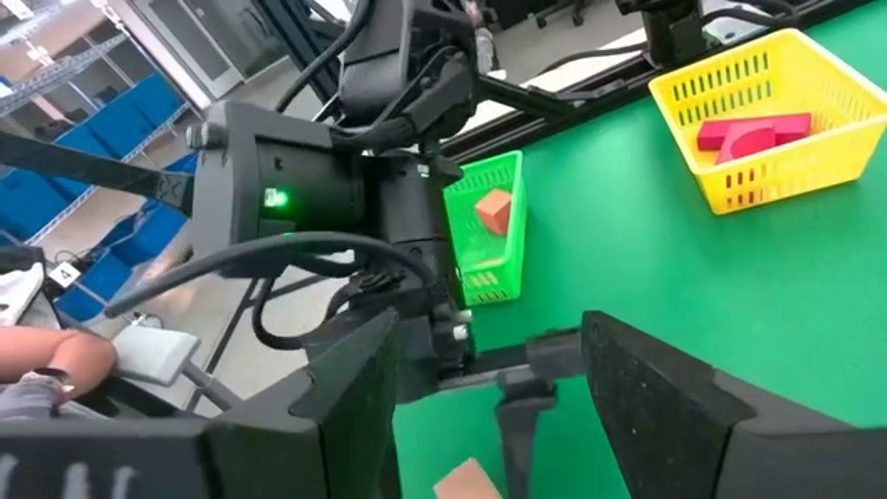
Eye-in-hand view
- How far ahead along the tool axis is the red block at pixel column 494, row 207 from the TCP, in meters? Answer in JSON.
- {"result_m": 0.31}
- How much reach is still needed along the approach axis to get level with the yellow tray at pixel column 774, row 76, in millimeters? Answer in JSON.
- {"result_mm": 309}
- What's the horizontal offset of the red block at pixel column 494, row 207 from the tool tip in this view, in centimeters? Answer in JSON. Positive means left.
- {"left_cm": -3}
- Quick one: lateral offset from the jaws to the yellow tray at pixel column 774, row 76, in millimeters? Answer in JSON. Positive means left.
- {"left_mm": -267}
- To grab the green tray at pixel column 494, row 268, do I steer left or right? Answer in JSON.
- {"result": "right"}
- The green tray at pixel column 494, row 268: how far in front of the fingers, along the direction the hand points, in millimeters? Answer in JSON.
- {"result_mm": 215}
